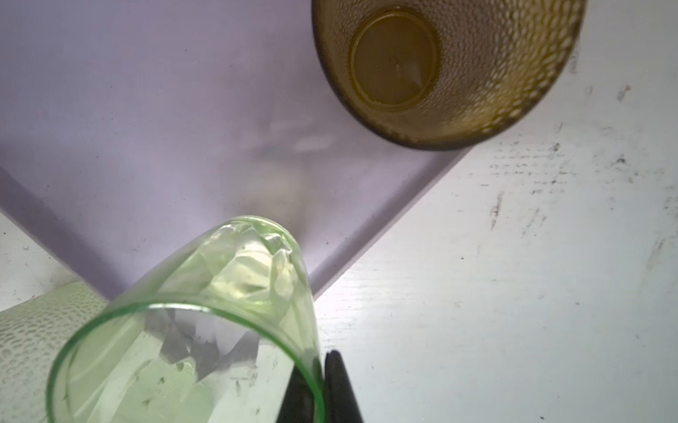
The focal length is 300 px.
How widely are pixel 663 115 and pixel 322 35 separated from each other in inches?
7.75

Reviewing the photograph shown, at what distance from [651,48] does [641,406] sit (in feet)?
0.686

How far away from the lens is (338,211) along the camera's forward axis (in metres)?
0.174

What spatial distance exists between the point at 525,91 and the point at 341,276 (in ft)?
0.431

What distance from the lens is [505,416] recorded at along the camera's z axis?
8.58 inches

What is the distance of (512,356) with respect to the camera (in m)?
0.205

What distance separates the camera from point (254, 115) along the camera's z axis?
158 millimetres

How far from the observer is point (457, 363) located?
0.676ft

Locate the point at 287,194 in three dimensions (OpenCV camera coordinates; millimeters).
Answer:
(-30, -10, 170)

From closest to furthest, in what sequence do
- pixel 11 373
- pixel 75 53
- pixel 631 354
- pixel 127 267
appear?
pixel 11 373
pixel 75 53
pixel 127 267
pixel 631 354

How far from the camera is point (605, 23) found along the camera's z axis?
0.511 ft

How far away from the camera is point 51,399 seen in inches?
3.00

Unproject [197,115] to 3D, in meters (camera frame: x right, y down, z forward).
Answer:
(-0.078, -0.049, 0.157)

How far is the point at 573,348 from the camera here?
20.5 cm

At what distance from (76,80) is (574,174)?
0.914 feet

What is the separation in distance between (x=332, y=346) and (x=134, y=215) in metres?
0.145

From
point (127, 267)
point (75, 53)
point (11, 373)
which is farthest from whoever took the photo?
point (127, 267)

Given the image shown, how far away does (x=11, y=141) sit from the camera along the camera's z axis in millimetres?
157

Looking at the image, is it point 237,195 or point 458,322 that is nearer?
point 237,195

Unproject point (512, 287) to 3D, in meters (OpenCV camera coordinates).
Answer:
(0.104, 0.043, 0.193)

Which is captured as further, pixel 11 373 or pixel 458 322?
pixel 458 322

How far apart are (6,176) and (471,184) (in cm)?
27.0
